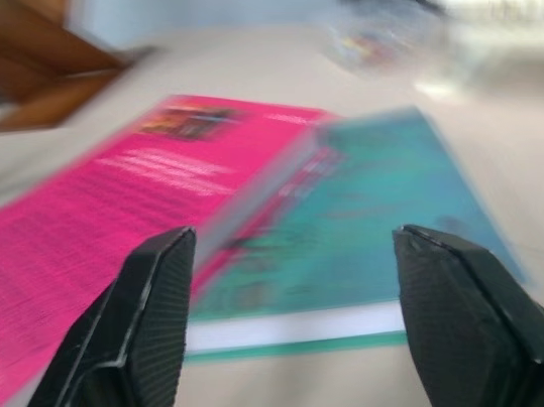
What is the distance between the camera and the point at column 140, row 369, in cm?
6.2 centimeters
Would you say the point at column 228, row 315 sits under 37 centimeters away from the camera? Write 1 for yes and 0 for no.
1
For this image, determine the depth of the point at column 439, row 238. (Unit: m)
0.087 meters
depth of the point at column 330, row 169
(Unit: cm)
25.7 centimeters
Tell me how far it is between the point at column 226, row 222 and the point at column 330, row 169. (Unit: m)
0.087 meters
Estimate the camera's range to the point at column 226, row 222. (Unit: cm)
20.3 centimeters
